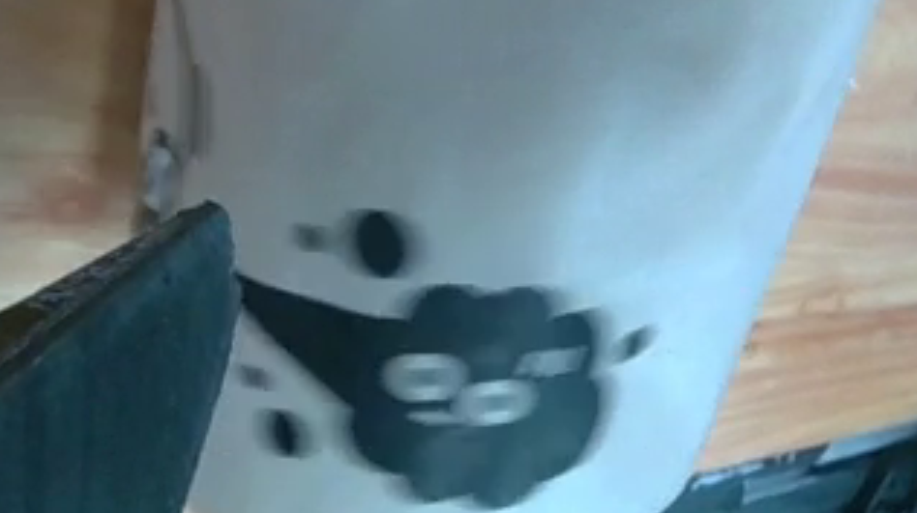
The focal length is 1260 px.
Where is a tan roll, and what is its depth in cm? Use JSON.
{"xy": [509, 79], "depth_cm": 14.9}
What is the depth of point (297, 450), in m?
0.173
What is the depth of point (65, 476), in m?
0.099
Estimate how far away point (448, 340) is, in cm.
16.4
